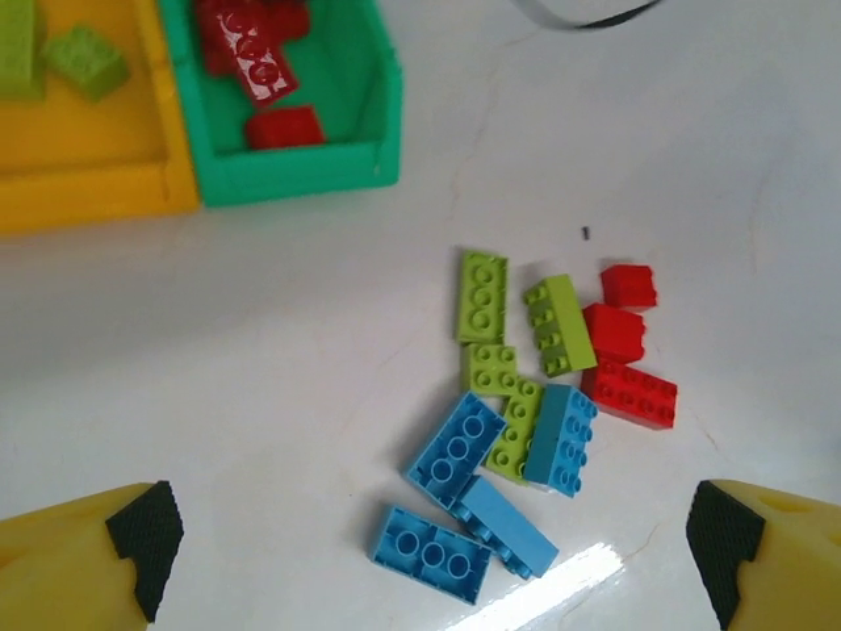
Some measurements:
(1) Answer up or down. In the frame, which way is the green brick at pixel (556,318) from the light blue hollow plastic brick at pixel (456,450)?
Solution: Up
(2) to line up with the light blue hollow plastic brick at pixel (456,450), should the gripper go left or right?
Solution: Right
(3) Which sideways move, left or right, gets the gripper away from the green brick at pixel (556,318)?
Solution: Left
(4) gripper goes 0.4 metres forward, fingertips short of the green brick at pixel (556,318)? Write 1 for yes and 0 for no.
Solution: 0
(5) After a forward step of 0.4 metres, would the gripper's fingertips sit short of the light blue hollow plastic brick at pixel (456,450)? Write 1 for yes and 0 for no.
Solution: 0
